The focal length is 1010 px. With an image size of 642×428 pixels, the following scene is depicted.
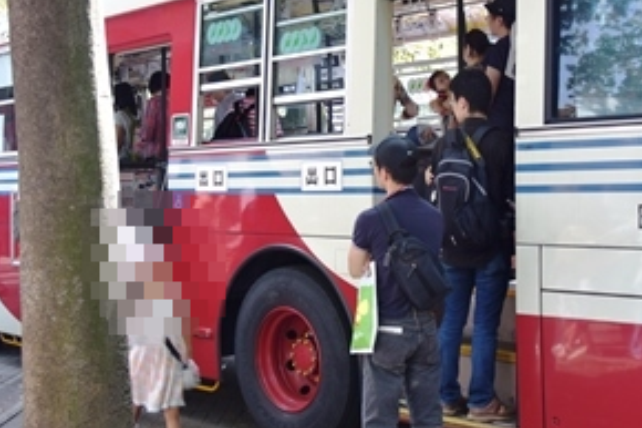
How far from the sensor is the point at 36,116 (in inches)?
188

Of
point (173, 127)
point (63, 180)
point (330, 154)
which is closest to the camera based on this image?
point (63, 180)

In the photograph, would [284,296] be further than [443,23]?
No

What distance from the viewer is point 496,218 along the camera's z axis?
5308mm

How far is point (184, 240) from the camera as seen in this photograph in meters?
5.88

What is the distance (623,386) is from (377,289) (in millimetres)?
1220

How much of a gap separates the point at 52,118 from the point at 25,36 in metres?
0.40

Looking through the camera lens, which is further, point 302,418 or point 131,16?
point 131,16

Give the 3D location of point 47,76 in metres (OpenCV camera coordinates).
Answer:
(-1.26, -0.64, 4.75)

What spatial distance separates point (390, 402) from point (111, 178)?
1719 millimetres

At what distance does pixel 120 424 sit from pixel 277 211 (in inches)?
74.4

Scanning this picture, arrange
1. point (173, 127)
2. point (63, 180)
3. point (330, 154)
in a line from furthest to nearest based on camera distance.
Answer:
point (173, 127), point (330, 154), point (63, 180)

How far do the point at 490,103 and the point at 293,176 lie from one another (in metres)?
1.38

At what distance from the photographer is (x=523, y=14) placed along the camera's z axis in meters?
5.01

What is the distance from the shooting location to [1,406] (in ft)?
26.6

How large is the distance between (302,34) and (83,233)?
86.0 inches

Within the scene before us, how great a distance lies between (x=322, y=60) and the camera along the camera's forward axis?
620 cm

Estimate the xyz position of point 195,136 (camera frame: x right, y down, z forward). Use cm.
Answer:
(-86, -54, 711)

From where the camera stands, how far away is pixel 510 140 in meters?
5.41

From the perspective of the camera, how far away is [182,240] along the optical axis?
19.1 feet

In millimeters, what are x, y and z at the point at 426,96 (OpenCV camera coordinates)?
(852, -951, 8132)

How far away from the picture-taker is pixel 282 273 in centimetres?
641

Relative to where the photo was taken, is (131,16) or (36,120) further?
(131,16)
